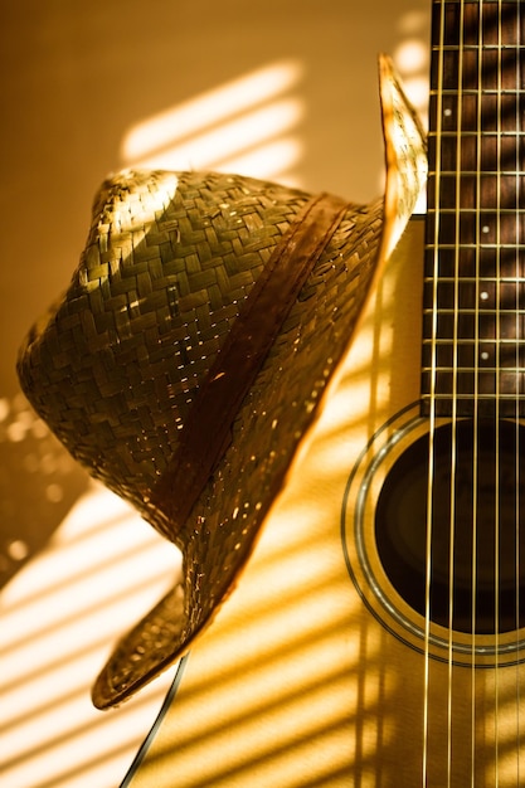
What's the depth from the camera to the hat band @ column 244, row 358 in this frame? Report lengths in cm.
45.8 centimetres, roughly.
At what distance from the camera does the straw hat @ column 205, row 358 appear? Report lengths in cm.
46.9 centimetres.
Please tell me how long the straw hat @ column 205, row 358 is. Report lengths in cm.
Around 30.9 centimetres long.
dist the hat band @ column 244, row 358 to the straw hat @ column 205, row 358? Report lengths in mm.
Around 21 millimetres.
